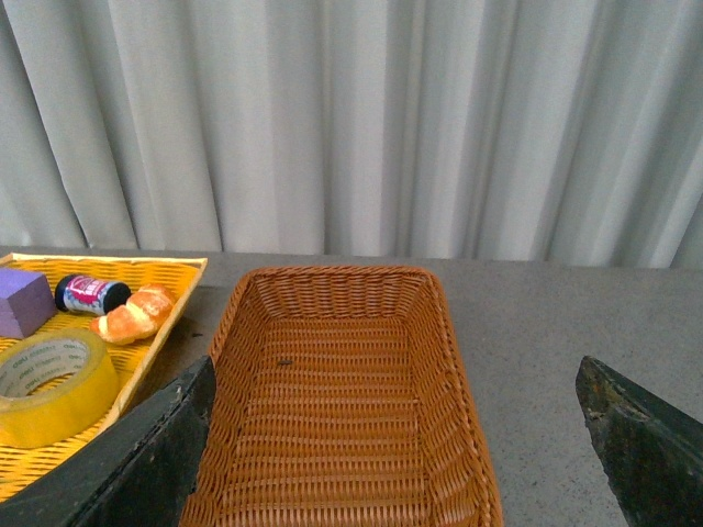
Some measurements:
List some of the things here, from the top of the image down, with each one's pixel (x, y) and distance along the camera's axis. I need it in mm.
1. purple box: [26, 299], 525 mm
2. brown wicker basket: [343, 397], 447 mm
3. yellow tape roll: [67, 410], 393 mm
4. yellow basket: [19, 468], 382 mm

